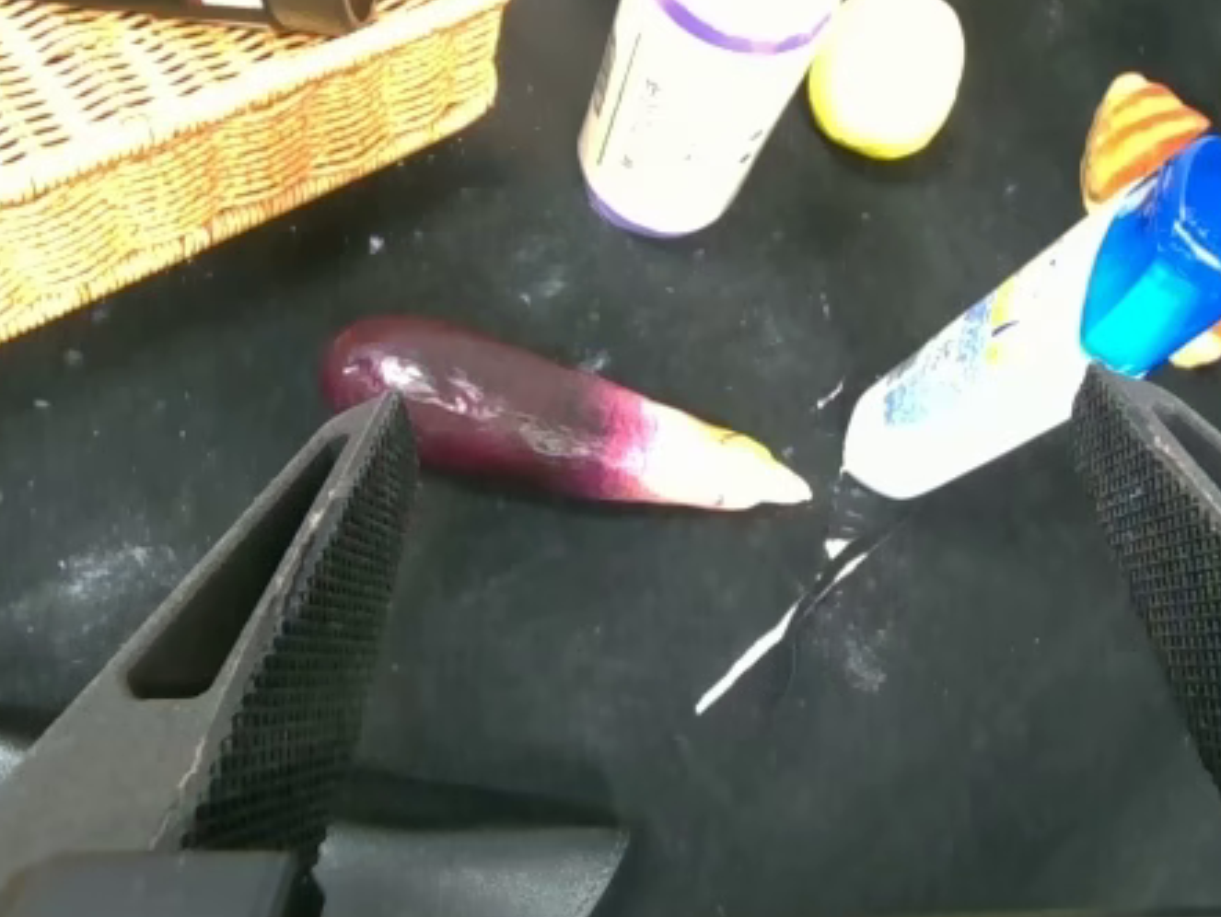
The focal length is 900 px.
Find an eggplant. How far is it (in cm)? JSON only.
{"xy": [526, 418], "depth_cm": 27.9}
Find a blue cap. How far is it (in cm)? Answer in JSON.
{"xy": [1194, 236], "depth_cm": 20.7}
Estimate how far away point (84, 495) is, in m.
0.267
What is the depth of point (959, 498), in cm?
36.0
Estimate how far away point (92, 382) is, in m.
0.279
